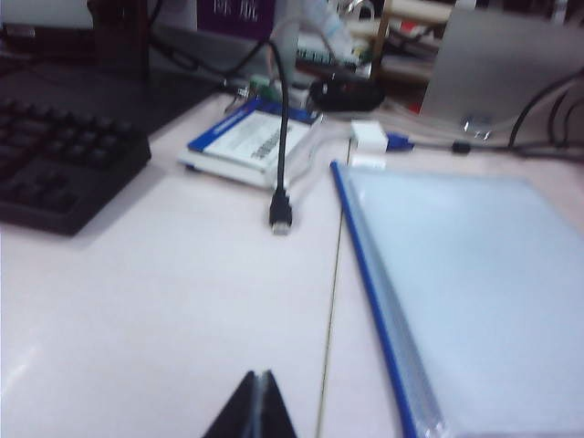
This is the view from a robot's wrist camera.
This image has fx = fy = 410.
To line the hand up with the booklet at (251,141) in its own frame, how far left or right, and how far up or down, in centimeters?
The sideways and vertical offset from the gripper's axis to the booklet at (251,141) is 4.6cm left and 6.2cm down.
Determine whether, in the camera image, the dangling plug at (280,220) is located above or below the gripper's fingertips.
The dangling plug at (280,220) appears above the gripper's fingertips in the camera image.
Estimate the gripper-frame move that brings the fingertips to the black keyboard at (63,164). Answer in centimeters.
Move the gripper 19.0cm left, 4.8cm down and 26.0cm forward.
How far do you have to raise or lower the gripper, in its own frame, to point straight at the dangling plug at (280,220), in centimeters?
The TCP, moving up or down in the end effector's frame to center on the dangling plug at (280,220), needs to go 9.4cm down.
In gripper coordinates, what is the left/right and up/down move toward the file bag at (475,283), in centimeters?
The in-plane displacement from the gripper axis to the file bag at (475,283) amounts to 15.1cm right and 13.0cm down.
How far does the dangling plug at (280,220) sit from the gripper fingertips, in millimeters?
The dangling plug at (280,220) is 265mm away.
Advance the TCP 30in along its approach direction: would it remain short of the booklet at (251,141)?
Nope.
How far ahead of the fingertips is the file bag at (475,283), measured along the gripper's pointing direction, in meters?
0.208m ahead.
